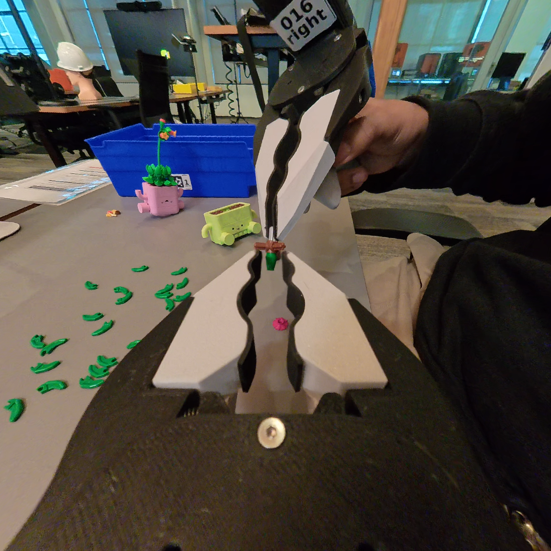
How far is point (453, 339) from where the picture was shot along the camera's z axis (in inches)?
7.76

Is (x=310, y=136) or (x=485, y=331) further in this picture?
(x=485, y=331)

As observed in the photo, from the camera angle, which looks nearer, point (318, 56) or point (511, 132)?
point (318, 56)

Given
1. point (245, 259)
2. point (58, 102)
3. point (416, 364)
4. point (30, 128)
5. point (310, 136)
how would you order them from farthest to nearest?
point (30, 128)
point (58, 102)
point (310, 136)
point (245, 259)
point (416, 364)

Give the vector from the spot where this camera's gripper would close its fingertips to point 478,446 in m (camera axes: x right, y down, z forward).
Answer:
(0.145, 0.136, 0.012)

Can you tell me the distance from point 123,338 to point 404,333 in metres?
0.274

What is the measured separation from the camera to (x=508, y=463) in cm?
15.1

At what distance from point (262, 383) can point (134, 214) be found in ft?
1.254

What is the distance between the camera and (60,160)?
1926mm

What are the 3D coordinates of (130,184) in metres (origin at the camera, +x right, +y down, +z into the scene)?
(-0.284, -0.177, 0.452)

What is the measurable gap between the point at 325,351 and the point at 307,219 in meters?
0.353

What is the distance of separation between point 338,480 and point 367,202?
2.331 m

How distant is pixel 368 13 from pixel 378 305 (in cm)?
669.3

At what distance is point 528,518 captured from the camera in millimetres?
145

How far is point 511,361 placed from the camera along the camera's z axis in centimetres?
15.7

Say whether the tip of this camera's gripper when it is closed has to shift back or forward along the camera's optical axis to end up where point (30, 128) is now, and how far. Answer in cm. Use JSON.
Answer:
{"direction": "forward", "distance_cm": 193.0}

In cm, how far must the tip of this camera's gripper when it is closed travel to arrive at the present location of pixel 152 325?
15.4

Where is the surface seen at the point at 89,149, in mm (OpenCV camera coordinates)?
(-1862, -1258, 2317)

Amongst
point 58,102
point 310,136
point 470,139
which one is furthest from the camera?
point 58,102

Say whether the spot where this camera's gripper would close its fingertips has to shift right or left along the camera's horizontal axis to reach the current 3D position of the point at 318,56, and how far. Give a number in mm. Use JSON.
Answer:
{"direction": "right", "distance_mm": 32}

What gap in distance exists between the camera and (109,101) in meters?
2.061

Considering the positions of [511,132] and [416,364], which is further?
[511,132]

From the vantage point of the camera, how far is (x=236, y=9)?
479.0 cm

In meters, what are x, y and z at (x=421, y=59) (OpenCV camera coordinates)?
(2.666, -3.932, 4.215)

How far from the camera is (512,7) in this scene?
2.652 meters

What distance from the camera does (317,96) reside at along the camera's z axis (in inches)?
6.41
